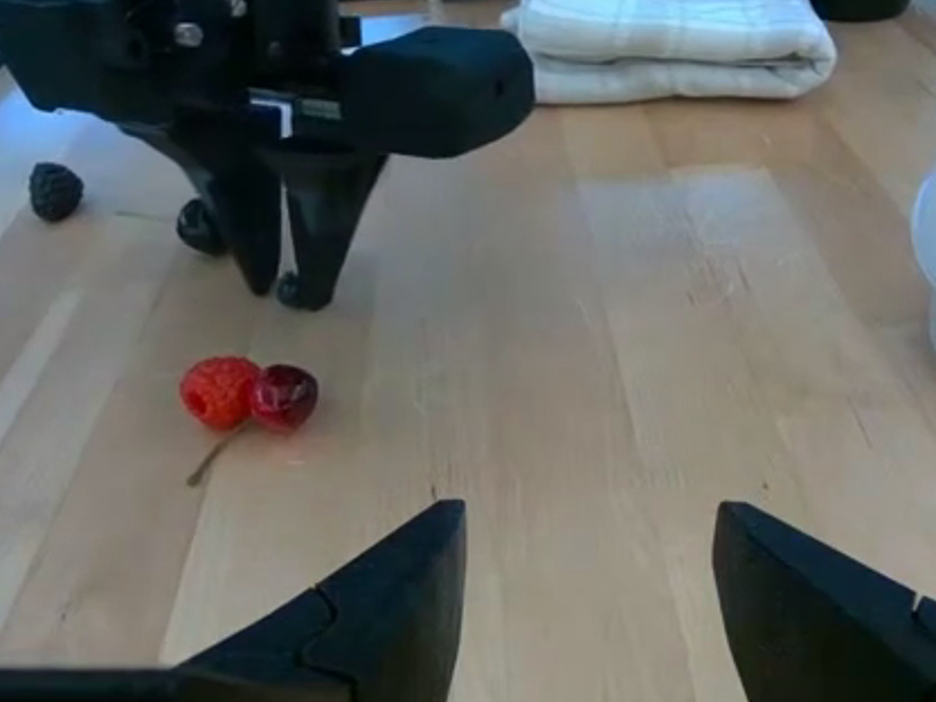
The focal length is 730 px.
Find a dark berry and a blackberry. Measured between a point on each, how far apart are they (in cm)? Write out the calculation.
Dark berry: at (194, 230), depth ≈ 31.4 cm
Blackberry: at (55, 185), depth ≈ 34.6 cm
Offset across the image ≈ 8.7 cm
Depth offset = 34.6 − 31.4 = 3.2 cm
Straight-line distance = √(offset across the image² + depth offset²) = √(8.7² + 3.2²) = 9.3 cm
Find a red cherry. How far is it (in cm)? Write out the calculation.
Location: (284, 390)
Edges: (268, 428), (299, 368)
Size in the image = √((299 − 268)² + (428 − 368)²) = 68 px
Actual size ≈ 2.2 cm
Depth = focal length × actual size / size in the image = 730 × 2.2 / 68 = 23.6 cm
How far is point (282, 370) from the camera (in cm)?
24.4
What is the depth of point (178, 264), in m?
0.320
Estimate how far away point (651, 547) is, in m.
0.210
